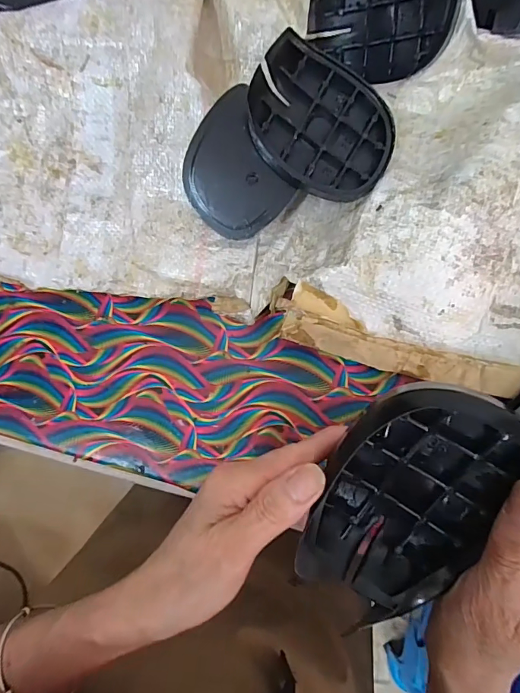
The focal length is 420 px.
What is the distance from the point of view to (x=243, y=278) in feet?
1.106

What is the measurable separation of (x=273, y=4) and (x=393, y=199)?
0.659ft

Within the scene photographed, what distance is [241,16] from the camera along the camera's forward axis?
1.162ft

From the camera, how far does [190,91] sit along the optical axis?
337 millimetres

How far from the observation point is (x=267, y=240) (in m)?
0.358

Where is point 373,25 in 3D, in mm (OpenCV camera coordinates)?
(95, -268, 354)

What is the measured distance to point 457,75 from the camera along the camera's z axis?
0.364m

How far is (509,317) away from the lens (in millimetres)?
343

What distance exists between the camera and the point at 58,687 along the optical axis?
24.6 cm

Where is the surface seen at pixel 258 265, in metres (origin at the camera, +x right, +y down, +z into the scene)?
(-0.001, -0.065, 0.342)

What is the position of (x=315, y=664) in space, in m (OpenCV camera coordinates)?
(0.050, 0.282, 0.376)

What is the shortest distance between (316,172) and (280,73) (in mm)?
74

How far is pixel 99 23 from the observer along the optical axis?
1.119ft

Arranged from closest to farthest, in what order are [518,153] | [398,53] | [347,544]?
1. [347,544]
2. [518,153]
3. [398,53]

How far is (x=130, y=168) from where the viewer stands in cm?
36.6

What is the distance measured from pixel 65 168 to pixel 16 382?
0.190 meters

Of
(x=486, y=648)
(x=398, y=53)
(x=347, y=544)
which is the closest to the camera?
(x=486, y=648)

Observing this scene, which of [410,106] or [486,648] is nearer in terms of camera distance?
[486,648]

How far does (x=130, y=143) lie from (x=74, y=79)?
0.229 ft

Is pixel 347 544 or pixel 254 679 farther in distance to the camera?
pixel 254 679

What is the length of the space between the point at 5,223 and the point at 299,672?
46.3 cm

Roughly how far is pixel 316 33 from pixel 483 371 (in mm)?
317
